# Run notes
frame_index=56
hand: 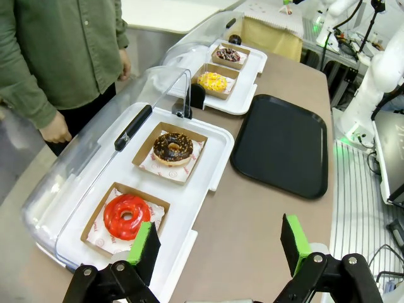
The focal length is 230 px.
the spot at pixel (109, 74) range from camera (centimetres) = 64.6
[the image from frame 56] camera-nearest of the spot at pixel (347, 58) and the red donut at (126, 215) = red donut at (126, 215)
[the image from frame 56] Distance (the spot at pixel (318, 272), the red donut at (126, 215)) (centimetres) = 39.7
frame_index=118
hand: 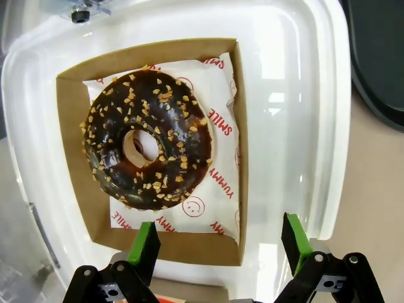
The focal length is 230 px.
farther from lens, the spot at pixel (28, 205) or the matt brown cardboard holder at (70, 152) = spot at pixel (28, 205)
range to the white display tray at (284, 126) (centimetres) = 14.2
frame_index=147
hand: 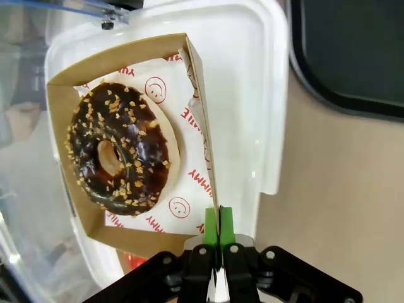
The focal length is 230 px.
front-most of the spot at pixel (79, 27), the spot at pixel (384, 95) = spot at pixel (384, 95)
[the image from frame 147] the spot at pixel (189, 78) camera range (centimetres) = 12.7
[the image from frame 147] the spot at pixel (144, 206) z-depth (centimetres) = 13.9
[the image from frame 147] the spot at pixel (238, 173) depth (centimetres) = 22.1
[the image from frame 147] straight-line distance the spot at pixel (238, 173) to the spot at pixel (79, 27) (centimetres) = 24.8
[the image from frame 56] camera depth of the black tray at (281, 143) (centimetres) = 61.5
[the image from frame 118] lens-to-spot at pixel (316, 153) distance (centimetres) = 12.9
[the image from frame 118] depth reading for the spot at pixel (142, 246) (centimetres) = 10.9
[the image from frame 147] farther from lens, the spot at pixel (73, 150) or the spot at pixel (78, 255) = spot at pixel (78, 255)
